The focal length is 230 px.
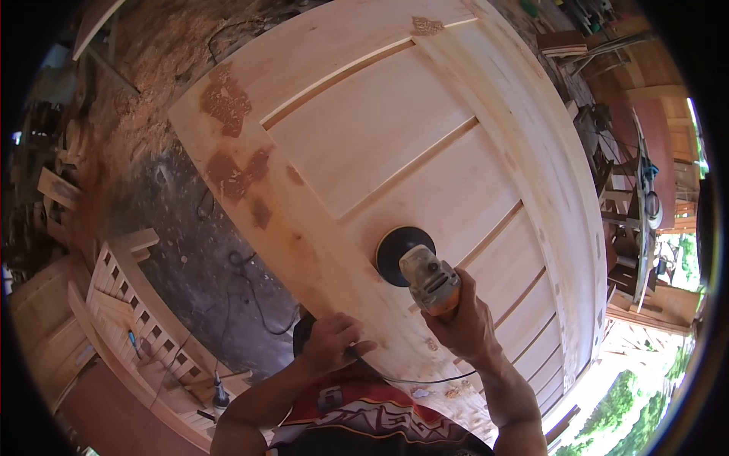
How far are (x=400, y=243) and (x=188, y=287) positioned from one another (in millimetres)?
1429

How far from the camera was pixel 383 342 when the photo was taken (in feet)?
1.36

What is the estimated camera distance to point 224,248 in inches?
46.23

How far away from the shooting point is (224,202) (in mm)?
337

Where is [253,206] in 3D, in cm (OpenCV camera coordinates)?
(-16.9, -4.1, 34.8)

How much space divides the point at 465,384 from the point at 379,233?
47.8cm

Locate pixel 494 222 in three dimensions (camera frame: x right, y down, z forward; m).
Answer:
(0.283, -0.020, 0.430)

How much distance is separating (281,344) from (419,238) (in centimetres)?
140.0

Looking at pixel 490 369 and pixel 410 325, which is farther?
pixel 410 325

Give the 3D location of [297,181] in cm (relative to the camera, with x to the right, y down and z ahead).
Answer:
(-9.8, -7.9, 35.7)

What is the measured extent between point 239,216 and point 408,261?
27.3 centimetres

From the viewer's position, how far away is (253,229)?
1.159 ft

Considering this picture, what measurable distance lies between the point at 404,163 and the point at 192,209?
1290 millimetres

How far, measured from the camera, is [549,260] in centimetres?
46.4

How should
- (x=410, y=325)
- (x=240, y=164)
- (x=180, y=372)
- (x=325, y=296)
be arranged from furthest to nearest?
1. (x=180, y=372)
2. (x=410, y=325)
3. (x=325, y=296)
4. (x=240, y=164)

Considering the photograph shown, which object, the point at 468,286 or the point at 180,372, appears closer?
the point at 468,286

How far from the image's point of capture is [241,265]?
119.6 centimetres

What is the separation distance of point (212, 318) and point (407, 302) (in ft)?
4.36

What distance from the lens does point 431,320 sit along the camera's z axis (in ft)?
1.07

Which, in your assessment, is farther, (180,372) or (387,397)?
(180,372)

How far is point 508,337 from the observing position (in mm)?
480

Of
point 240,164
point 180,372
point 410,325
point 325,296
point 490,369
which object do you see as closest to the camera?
point 490,369

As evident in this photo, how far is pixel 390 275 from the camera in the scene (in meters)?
0.41
